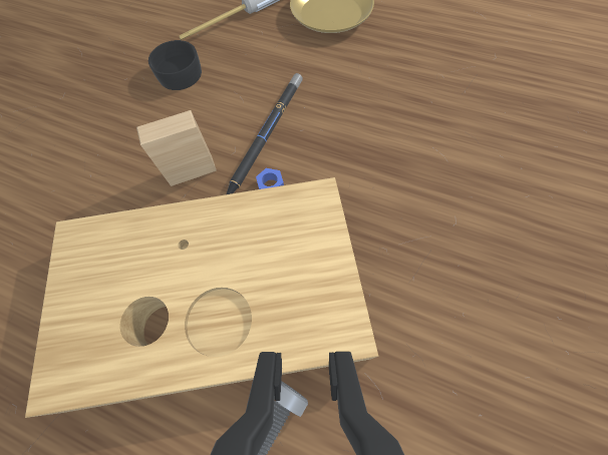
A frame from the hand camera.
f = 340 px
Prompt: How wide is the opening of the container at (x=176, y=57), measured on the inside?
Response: 4.2 centimeters

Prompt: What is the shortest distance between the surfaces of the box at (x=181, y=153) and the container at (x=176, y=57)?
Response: 8.4 centimeters

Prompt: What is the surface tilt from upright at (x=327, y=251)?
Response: 90 degrees

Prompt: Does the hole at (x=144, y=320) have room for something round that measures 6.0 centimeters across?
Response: nope

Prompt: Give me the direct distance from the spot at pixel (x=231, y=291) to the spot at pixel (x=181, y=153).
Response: 10.9 centimeters

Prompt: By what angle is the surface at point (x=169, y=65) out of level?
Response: 1 degree

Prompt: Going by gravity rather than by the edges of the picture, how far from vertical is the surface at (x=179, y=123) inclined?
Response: 90 degrees

